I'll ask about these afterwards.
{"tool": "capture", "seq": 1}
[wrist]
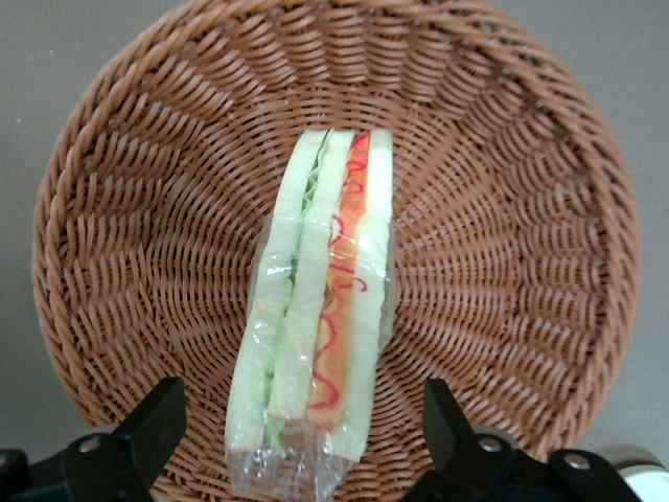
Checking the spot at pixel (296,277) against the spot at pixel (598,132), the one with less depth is the spot at pixel (296,277).
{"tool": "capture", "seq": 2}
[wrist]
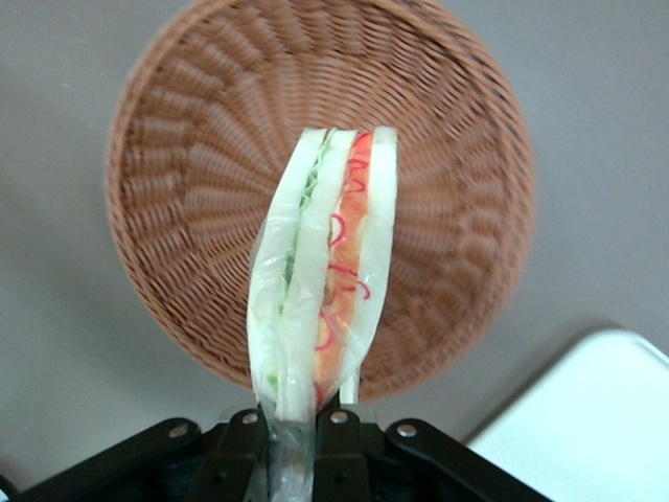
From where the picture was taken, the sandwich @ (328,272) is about fifteen centimetres away.
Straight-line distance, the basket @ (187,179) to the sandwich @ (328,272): twenty-two centimetres.
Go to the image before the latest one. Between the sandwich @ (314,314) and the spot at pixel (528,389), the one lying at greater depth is the spot at pixel (528,389).
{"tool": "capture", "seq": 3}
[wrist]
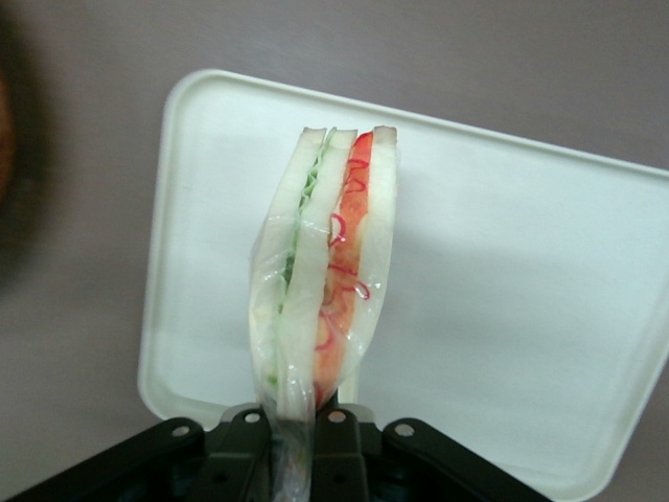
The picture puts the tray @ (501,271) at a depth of twenty-nine centimetres.
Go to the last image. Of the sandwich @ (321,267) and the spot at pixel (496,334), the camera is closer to the sandwich @ (321,267).
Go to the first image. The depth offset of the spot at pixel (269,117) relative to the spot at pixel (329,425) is nine centimetres.
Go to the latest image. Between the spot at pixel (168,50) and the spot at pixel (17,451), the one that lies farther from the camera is the spot at pixel (17,451).
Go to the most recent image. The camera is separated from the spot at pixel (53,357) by thirty-two centimetres.
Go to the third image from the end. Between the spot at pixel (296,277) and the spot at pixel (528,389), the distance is sixteen centimetres.
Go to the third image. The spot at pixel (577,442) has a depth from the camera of thirty-two centimetres.
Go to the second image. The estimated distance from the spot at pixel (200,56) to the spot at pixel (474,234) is twenty-two centimetres.
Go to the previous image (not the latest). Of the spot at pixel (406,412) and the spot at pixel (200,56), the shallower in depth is the spot at pixel (200,56).
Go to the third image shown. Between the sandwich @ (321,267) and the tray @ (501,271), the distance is nineteen centimetres.
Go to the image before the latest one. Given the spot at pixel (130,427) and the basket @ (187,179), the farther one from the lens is the spot at pixel (130,427).
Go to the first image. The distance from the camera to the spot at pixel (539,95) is seventeen centimetres.
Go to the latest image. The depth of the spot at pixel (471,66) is twenty-six centimetres.
